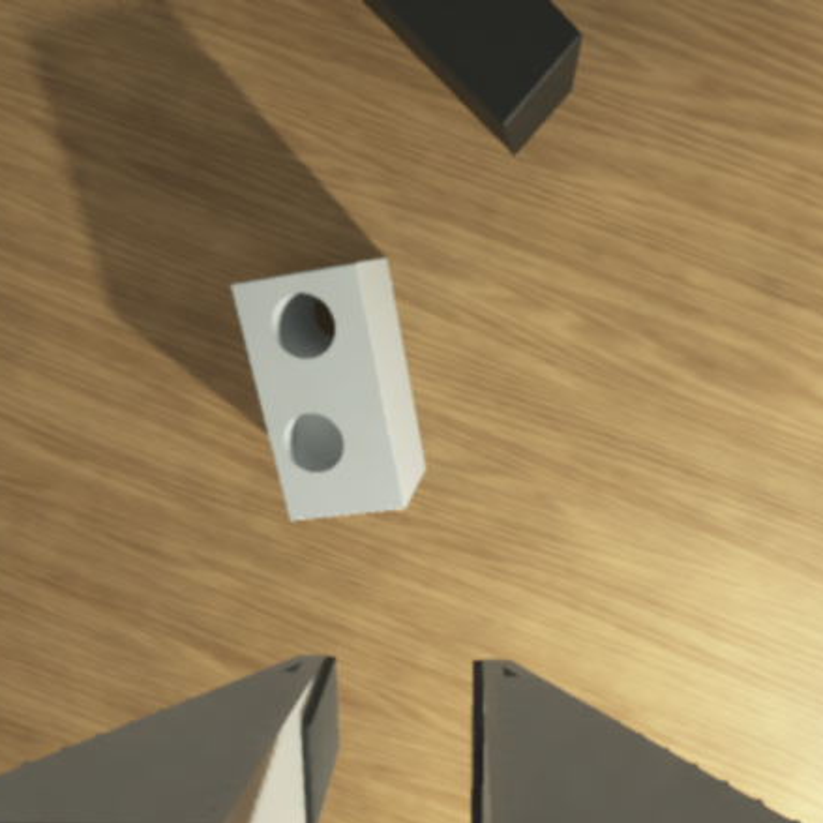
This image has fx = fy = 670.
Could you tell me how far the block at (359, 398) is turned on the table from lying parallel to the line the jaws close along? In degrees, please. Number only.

80

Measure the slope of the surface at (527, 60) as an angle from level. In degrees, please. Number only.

0

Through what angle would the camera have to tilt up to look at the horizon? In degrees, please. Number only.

72

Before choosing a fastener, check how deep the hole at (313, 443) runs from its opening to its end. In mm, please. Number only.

14

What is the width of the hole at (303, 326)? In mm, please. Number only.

26

